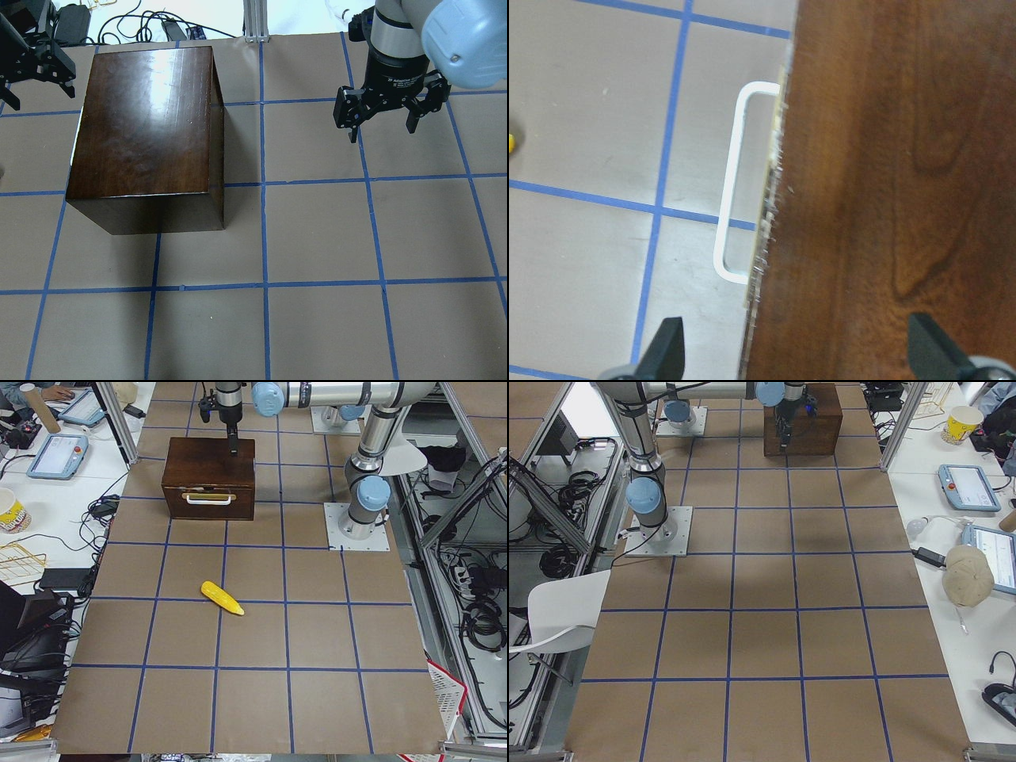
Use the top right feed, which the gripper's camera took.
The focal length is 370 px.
* **sideways offset of the white handle at pixel (729, 198) from fingertips (millimeters; count right as positive):** -60
* **the white handle at pixel (729, 198) approach depth from the gripper tips (millimeters):** 304
* **Wrist camera up/down from the gripper's centerline toward the white handle at pixel (729, 198):** up
